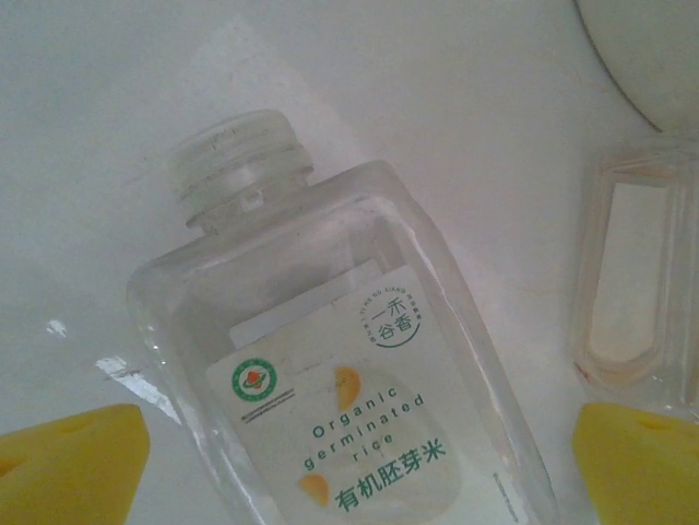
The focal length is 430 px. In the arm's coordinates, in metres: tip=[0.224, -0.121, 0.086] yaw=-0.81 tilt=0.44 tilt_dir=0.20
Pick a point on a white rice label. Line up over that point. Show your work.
White rice label: pixel (328, 372)
Going straight down, the gripper lands at: (338, 388)
Offset right in the picture ≈ -0.002 m
Offset up in the picture ≈ 0.005 m
Picture right, in the arm's axes = (cos(yaw), sin(yaw)) = (cos(-0.81), sin(-0.81)) = (0.689, -0.724)
Picture up, in the arm's axes = (-sin(yaw), cos(yaw)) = (0.724, 0.689)
Move = offset right × picture right + offset up × picture up = -0.002 × (0.689, -0.724) + 0.005 × (0.724, 0.689) = (0.002, 0.005) m
Goal = tip + move = (0.224, -0.121) + (0.002, 0.005) = (0.226, -0.116) m
Distance to move = √(0.002² + 0.005²) = 0.005 m
Lined up to begin with (within 0.02 m)? 0.005 < 0.02, so yes
